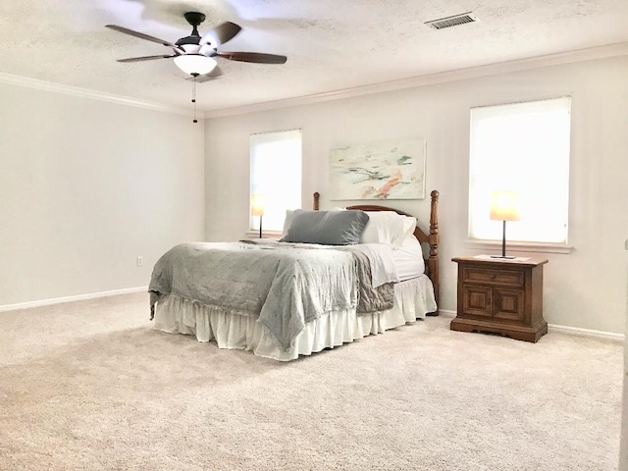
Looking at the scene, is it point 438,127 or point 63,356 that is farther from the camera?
point 438,127

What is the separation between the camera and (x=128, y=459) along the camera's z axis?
6.81 ft

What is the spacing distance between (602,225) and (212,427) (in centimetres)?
356

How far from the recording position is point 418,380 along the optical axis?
3096 mm

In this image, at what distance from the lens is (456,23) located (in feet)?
11.9

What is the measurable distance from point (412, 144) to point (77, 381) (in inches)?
150

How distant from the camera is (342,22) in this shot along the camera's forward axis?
143 inches

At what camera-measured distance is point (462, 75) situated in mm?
4910

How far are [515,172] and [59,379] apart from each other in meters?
4.02

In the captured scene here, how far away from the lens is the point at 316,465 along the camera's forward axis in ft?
6.68

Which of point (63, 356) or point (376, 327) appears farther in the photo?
point (376, 327)

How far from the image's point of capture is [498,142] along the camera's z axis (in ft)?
15.6

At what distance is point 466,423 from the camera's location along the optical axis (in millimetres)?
2457

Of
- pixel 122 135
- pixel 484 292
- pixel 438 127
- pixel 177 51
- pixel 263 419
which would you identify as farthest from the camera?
pixel 122 135

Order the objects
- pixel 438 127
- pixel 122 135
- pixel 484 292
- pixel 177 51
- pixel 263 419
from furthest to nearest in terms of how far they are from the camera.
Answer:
pixel 122 135, pixel 438 127, pixel 484 292, pixel 177 51, pixel 263 419

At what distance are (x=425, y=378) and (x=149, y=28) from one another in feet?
10.5

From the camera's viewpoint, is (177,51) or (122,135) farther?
(122,135)

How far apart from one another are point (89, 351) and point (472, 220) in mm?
3572

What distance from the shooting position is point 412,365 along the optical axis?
3404mm

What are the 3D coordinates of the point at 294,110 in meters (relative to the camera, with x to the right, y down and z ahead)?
(-0.24, -1.56, 6.29)

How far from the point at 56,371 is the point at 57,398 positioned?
0.53m

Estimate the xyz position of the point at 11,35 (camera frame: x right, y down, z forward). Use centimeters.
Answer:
(-237, -156, 395)

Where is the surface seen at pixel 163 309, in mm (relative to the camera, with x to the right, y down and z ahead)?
(-1301, 640, 4352)
